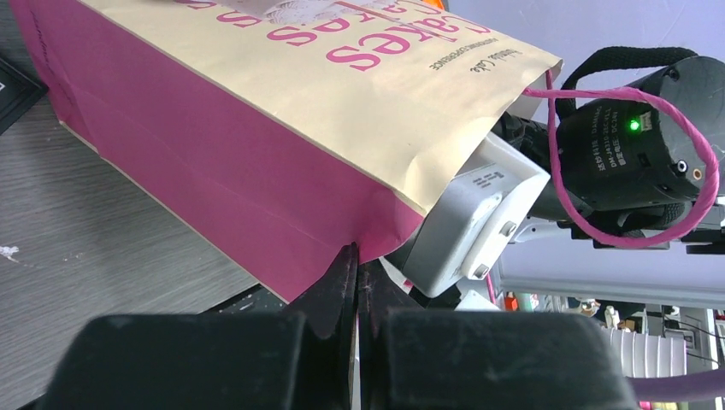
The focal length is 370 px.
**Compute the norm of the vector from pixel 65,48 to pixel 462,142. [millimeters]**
217

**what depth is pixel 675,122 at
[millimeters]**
133

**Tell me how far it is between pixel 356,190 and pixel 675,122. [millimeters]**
119

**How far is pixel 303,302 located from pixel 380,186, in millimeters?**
45

